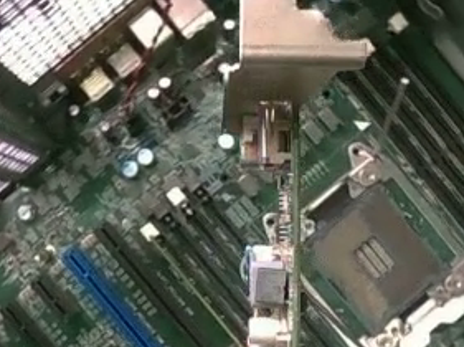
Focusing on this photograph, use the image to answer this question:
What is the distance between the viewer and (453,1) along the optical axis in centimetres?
30.5

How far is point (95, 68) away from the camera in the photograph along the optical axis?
0.32 m

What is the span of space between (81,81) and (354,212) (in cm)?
14.7

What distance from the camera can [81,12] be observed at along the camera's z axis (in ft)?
0.88

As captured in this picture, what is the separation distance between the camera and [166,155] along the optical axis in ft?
1.08

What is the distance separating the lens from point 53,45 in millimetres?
276

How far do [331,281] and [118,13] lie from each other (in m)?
0.16

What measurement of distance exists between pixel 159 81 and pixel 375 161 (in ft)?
0.37

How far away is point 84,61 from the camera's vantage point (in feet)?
1.02

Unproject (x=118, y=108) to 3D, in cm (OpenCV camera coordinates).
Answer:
(-5.7, -3.2, 32.8)

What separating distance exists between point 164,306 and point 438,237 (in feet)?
0.47

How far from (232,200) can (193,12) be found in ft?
0.30

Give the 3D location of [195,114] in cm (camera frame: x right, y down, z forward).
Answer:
(-1.8, -2.9, 33.2)

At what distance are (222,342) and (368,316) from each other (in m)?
0.07

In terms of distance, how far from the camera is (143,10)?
30.7cm

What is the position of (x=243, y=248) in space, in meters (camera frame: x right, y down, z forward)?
(0.006, 0.038, 0.322)

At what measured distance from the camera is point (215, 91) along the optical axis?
13.12 inches

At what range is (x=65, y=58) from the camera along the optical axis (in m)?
0.30
